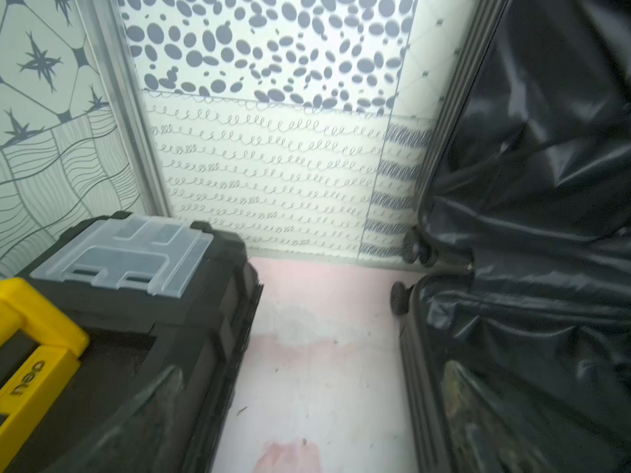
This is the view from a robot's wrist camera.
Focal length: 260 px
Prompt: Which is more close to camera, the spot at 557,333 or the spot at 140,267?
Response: spot at 140,267

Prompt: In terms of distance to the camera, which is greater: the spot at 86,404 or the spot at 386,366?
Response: spot at 386,366

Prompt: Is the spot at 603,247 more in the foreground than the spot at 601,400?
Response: No

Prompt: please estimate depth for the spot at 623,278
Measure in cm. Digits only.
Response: 35.5

